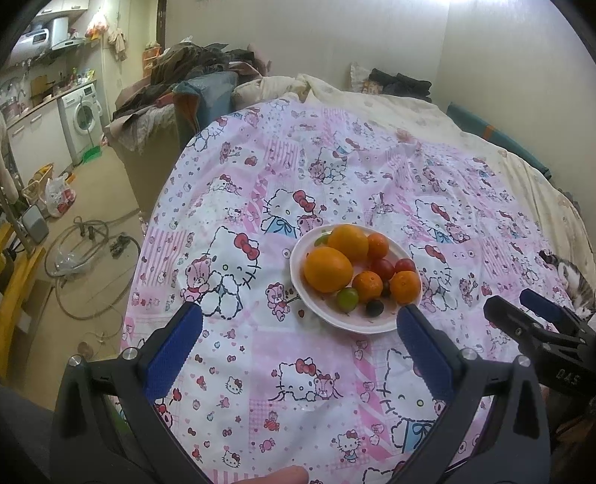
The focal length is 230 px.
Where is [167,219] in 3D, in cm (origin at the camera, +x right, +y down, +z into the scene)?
(-22.5, -3.9, 35.1)

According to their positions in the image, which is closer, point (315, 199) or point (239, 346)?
point (239, 346)

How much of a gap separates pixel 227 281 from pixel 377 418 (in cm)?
24.4

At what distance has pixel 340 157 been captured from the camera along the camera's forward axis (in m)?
0.555

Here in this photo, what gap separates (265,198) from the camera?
0.416 meters

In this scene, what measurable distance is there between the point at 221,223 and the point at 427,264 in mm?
338

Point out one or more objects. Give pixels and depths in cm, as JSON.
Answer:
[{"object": "dark grape", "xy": [374, 307], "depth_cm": 28.0}, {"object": "green grape", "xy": [347, 299], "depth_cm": 27.9}, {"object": "bed", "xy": [429, 123], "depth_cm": 98.2}, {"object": "pink cartoon-cat sheet", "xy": [283, 194], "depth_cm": 43.3}, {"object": "white plate", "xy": [358, 320], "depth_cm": 27.6}]

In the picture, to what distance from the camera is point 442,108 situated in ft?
3.962

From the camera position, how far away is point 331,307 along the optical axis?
288 millimetres

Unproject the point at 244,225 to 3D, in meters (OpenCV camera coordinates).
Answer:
(-0.081, -0.025, 0.346)

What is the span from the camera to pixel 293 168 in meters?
0.510

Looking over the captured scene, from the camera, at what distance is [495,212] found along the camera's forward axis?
49.3 cm

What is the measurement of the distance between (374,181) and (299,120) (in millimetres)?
336

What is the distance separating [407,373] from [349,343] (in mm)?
87

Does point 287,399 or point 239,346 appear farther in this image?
point 239,346

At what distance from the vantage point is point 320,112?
0.707 meters

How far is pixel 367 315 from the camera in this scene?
285mm

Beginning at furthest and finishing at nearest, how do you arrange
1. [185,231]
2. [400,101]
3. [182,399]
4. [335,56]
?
[335,56] > [400,101] > [185,231] > [182,399]
